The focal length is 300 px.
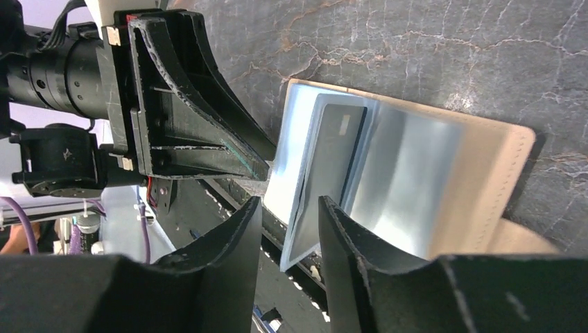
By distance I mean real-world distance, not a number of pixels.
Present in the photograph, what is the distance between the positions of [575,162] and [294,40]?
0.18 metres

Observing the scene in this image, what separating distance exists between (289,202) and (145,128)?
0.11 meters

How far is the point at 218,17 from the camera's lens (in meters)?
0.30

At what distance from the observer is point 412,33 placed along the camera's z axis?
0.16 metres

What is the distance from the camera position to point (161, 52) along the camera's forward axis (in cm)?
16.7

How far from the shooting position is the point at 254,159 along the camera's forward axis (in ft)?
0.67

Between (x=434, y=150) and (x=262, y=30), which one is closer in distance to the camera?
(x=434, y=150)

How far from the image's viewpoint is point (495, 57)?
13.5 centimetres

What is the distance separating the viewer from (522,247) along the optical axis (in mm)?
132

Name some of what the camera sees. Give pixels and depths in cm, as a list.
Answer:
- dark-faced thin rectangular credit card (342, 148): 17.6 cm

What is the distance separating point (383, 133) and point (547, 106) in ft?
0.24

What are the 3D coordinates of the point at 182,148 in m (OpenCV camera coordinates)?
(-0.073, -0.013, 0.200)

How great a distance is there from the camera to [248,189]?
28.3 centimetres

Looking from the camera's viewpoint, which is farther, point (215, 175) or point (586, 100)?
point (215, 175)

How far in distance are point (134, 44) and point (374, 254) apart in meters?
0.16

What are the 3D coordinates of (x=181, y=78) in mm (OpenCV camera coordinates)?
(-67, -54, 180)

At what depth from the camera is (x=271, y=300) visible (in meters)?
0.26

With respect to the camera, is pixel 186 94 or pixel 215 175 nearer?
pixel 186 94
